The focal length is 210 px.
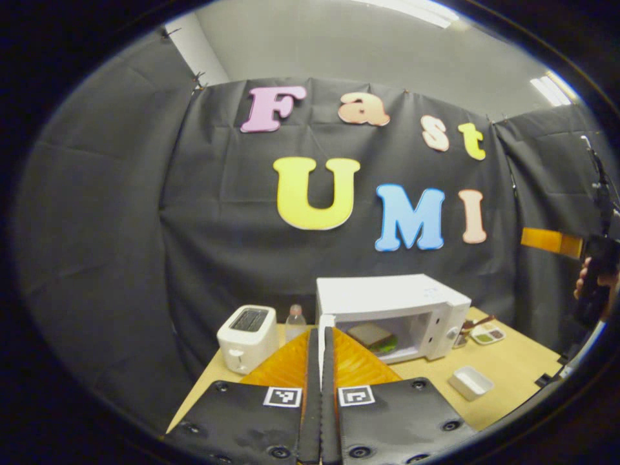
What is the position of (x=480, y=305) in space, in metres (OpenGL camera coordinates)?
(0.954, -0.463, -0.790)

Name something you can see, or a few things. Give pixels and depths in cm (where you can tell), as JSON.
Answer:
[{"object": "white tray", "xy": [471, 382]}, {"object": "food", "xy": [375, 337], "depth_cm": 57.6}, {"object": "microwave oven", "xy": [398, 313], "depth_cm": 46.0}, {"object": "white toaster", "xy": [247, 337], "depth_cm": 43.8}, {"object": "worktop", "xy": [514, 367]}, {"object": "small bottle", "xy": [295, 321], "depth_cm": 54.4}]

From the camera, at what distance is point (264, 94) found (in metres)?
0.811

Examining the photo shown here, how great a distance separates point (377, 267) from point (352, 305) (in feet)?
1.344

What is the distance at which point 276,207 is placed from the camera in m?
0.798

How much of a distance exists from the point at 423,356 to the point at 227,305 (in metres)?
0.803

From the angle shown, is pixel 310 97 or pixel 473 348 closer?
pixel 473 348

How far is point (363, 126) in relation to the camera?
0.823 metres

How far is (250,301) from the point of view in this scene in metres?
0.794

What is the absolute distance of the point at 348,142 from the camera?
2.716ft

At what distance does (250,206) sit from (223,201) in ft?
0.388

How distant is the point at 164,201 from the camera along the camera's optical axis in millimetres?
728

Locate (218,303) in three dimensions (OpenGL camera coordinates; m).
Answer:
(-0.399, -0.346, -0.783)

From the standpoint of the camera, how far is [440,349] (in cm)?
45.6

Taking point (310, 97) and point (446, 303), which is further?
point (310, 97)

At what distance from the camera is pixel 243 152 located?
2.601 feet

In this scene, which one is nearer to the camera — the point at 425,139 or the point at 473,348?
the point at 473,348

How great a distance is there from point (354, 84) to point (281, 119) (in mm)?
492
